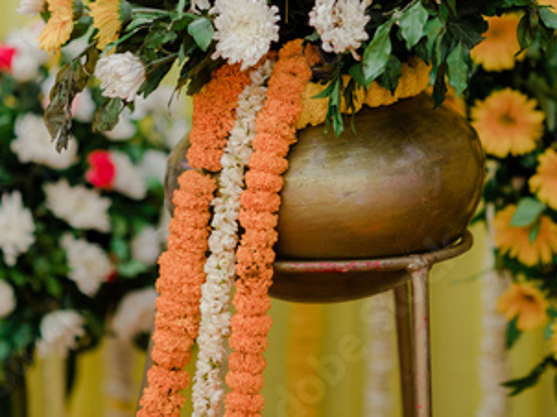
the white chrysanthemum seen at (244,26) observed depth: 1.21 m.
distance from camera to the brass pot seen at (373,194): 1.23 m.
